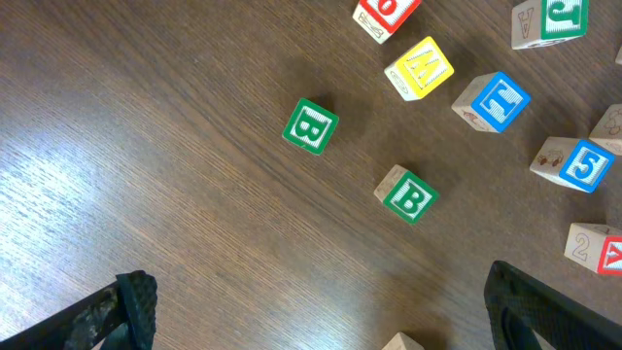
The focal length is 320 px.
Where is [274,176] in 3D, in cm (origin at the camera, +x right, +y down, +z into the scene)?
(-2.9, 0.1, 25.4)

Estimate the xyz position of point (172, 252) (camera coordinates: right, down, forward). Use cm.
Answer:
(-11.7, 6.5, 26.5)

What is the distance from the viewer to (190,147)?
0.817 feet

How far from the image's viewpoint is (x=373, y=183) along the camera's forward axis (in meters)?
0.255

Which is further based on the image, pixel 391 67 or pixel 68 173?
pixel 68 173

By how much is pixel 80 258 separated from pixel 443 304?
0.315 metres

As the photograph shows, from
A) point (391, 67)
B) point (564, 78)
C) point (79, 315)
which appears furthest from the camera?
point (564, 78)

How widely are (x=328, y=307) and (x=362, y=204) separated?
9.7cm

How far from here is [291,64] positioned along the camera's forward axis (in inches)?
9.39

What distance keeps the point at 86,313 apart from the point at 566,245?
33.2 centimetres

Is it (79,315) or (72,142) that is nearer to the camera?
(79,315)

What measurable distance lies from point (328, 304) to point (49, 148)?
0.262m

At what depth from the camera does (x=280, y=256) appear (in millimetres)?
266

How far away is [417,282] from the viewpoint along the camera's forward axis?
271 mm

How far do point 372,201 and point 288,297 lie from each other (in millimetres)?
111

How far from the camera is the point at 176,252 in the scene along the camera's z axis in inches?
10.43

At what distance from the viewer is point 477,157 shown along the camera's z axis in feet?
0.826

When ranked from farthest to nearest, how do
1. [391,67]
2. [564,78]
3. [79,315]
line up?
[564,78]
[391,67]
[79,315]

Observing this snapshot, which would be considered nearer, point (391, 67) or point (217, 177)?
point (391, 67)

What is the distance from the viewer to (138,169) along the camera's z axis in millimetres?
252

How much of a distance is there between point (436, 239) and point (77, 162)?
30.0 centimetres

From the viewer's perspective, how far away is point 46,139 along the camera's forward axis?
24.7 cm

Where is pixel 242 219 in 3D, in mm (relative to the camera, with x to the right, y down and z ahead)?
(-57, 36, 260)
